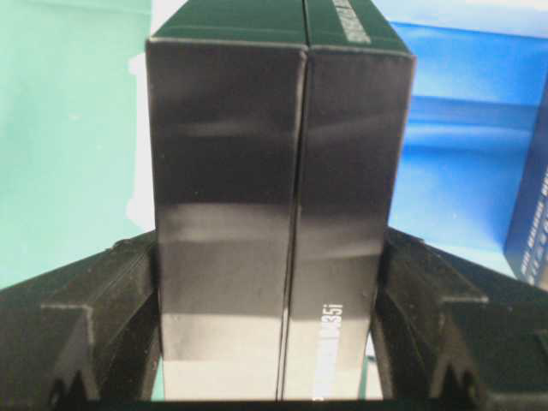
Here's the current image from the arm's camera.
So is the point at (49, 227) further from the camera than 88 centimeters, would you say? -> No
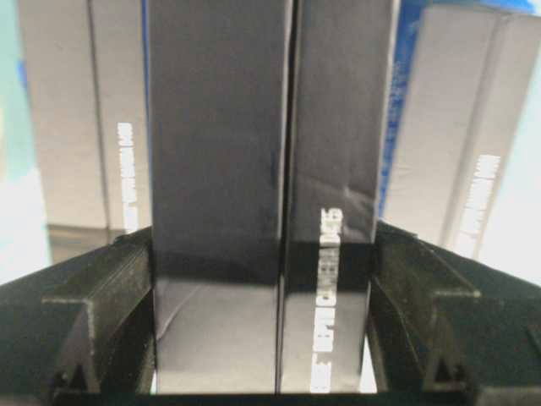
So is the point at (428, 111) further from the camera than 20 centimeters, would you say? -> Yes
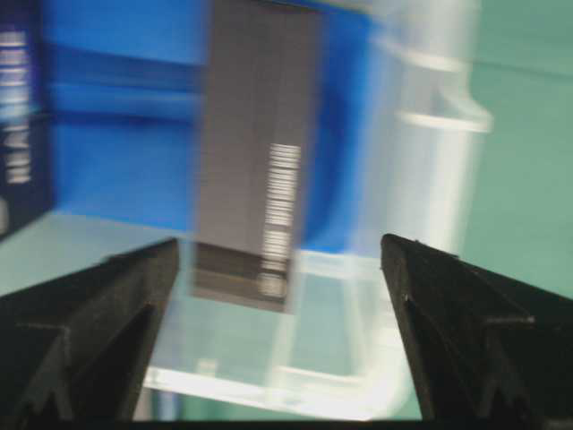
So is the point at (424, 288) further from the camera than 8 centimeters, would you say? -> Yes
